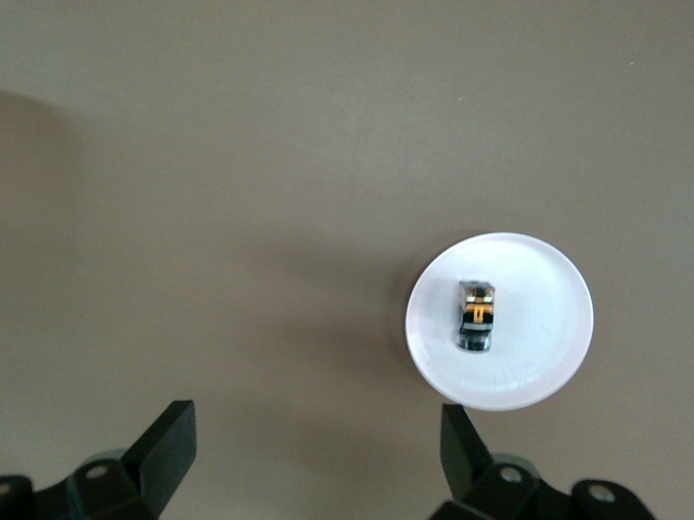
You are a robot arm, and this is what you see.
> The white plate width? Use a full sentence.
The true width of the white plate is 0.191 m.
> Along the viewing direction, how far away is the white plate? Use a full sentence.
The estimated depth of the white plate from the camera is 0.436 m.
